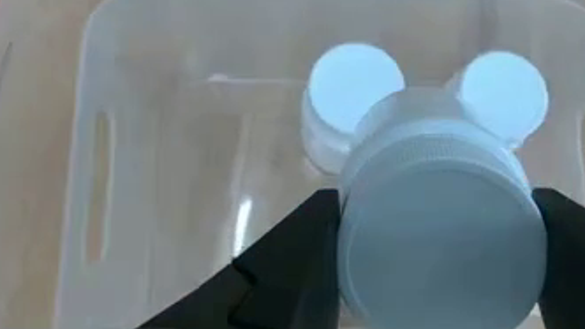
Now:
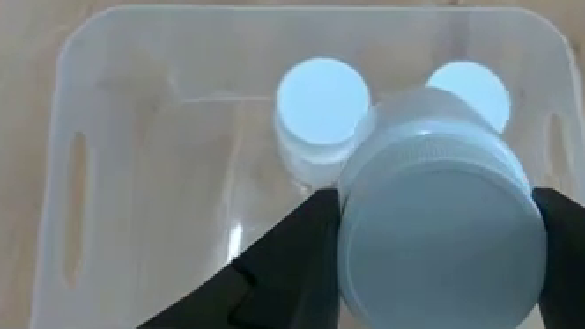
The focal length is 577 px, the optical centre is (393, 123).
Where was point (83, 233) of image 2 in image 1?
[98, 214]
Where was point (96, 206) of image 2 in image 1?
[111, 187]
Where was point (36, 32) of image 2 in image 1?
[50, 3]
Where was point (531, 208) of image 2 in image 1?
on the gripper
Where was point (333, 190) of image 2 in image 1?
on the gripper
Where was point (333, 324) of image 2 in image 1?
on the gripper
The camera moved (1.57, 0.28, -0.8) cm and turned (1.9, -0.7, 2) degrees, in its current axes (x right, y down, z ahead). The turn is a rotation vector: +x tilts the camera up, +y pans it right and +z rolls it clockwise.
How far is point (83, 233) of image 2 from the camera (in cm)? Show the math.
Same point in image 1: (98, 214)
Lens distortion: small
Without the rotation = (98, 214) rotated by (-1.9, 0.7, -2) degrees = (109, 243)
Disparity in x = 109 − 83 = 26 px
Pixels from centre = 109 − 393 = -284 px
Depth = (focal length × move right − pixels from centre × move ahead) / disparity = (577 × 1.57 − (-284) × (-0.8)) / 26 = (905.89 − 227.2) / 26 = 678.69 / 26 = 26.1 cm
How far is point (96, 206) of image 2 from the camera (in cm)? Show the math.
Same point in image 1: (111, 187)
Lens distortion: small
Without the rotation = (111, 187) rotated by (-1.9, 0.7, -2) degrees = (121, 216)
Disparity in x = 121 − 96 = 25 px
Pixels from centre = 121 − 393 = -272 px
Depth = (focal length × move right − pixels from centre × move ahead) / disparity = (577 × 1.57 − (-272) × (-0.8)) / 25 = (905.89 − 217.6) / 25 = 688.29 / 25 = 27.5 cm
